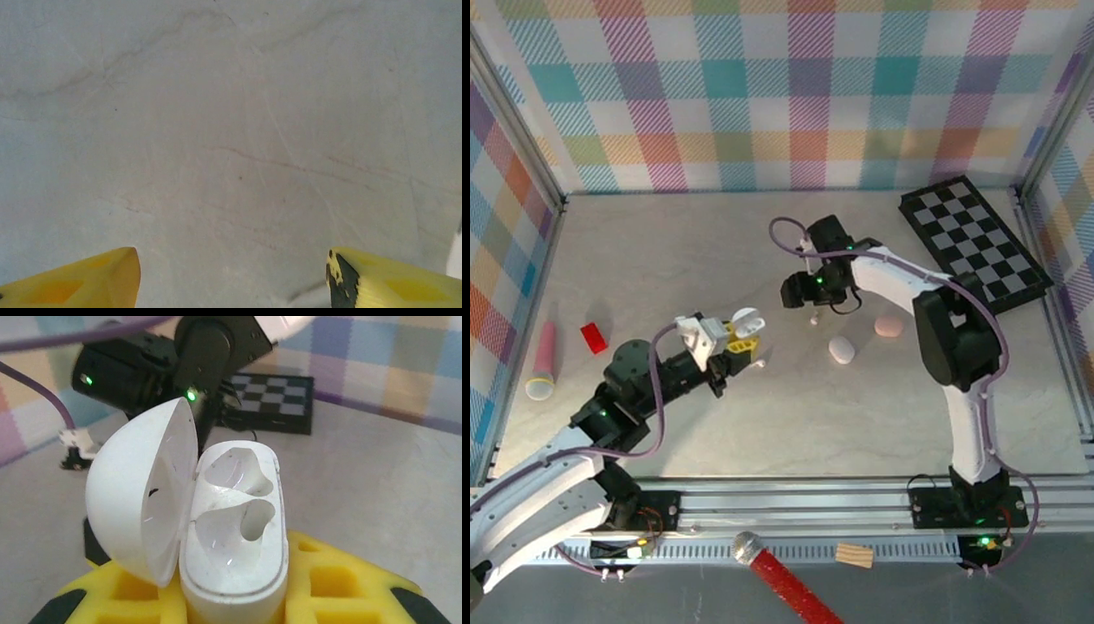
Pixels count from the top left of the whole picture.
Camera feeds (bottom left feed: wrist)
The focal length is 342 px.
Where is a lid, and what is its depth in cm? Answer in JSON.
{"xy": [140, 501], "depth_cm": 5.4}
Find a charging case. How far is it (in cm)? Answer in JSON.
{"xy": [235, 549], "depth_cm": 6.4}
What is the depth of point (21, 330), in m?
0.557
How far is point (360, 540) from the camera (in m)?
0.408
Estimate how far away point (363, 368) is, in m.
0.741
